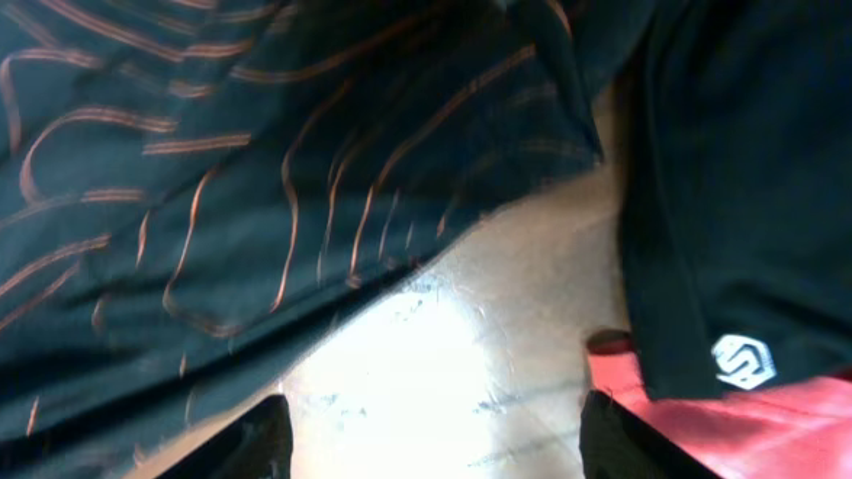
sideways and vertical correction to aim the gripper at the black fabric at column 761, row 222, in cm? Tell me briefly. Go 9.1 centimetres right and 2.6 centimetres up.
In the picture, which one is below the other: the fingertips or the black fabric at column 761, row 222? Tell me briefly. The fingertips appear below the black fabric at column 761, row 222 in the picture.
